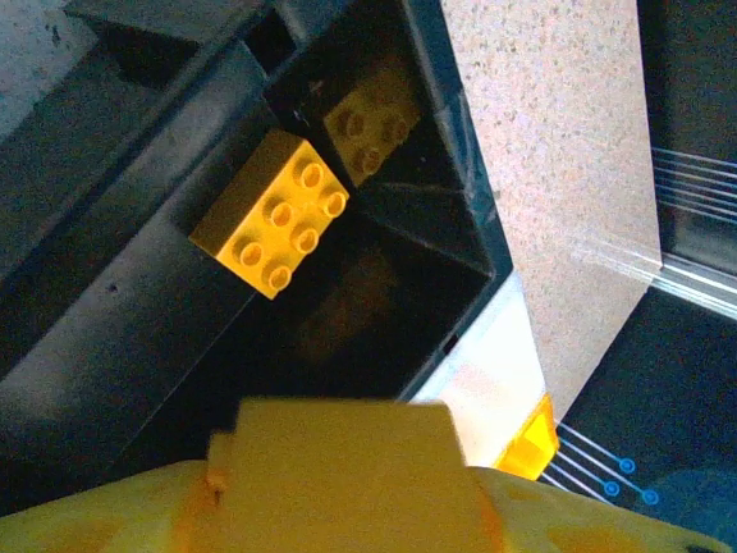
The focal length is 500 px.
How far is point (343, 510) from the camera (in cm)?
7.0
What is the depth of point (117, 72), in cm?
10.8
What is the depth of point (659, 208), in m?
0.55
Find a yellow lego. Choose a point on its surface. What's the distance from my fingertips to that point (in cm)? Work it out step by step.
Where the fingertips would meet: pixel (334, 489), depth ≈ 9.3 cm
Yellow lego: pixel (271, 214), depth ≈ 15.6 cm
Forward = object depth - fingertip depth = 15.6 - 9.3 = 6.3 cm
Right of the fingertips ≈ -1.9 cm
Down from the fingertips ≈ -6.3 cm
Straight-line distance = √(forward² + right² + down²) = √(6.3² + (-1.9)² + (-6.3)²) = 9.1 cm
